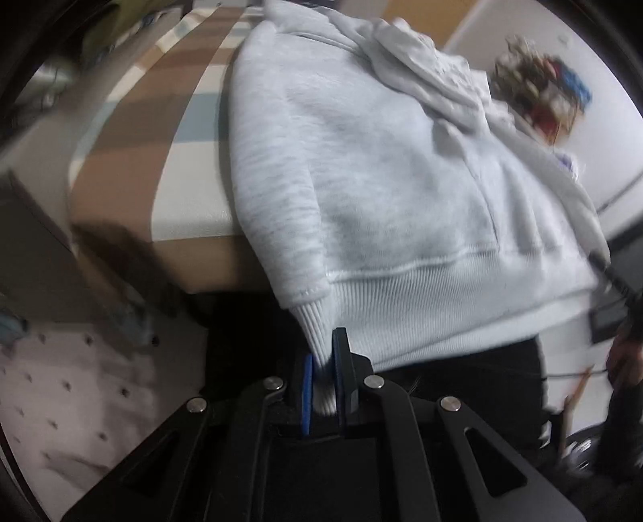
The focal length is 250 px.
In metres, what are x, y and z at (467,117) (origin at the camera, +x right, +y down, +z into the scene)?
(0.151, -0.164, 0.188)

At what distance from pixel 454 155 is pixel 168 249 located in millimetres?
206

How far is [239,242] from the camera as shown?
105mm

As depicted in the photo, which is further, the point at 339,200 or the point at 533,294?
the point at 533,294

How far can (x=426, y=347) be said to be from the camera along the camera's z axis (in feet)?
0.482

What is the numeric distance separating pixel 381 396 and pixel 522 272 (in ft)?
0.551

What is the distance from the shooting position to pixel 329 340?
104 millimetres

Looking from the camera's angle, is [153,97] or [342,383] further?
[153,97]

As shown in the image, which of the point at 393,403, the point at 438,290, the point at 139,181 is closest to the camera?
the point at 393,403

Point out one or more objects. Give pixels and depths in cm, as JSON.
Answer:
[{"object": "grey hoodie", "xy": [382, 180], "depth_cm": 12.9}, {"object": "checked sheet", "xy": [168, 120], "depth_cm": 11.2}]

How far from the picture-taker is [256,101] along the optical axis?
0.115m

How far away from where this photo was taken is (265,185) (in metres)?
0.103

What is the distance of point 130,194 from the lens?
8.9 cm

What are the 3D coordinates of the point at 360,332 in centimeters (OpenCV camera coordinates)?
(1.9, 3.0, 12.4)

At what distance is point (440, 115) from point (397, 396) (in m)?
0.258

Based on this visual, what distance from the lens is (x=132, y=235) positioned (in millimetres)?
89

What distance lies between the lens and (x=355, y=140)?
0.450 ft

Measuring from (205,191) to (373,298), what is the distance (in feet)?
0.319
